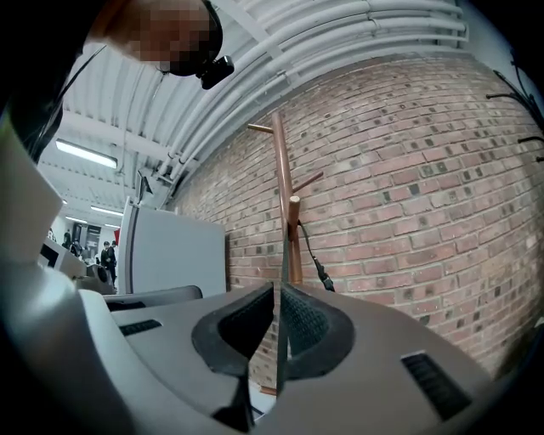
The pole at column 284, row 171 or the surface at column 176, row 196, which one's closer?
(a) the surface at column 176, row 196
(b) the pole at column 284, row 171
(b)
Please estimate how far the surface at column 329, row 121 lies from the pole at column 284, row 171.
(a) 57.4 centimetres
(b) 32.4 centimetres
(a)
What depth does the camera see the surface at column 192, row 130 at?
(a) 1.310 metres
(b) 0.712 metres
(a)
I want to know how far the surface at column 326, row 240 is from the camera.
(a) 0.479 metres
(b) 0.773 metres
(a)
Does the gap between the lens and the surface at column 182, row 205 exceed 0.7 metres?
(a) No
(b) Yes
(b)
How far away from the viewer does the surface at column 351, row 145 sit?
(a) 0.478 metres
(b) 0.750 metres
(a)
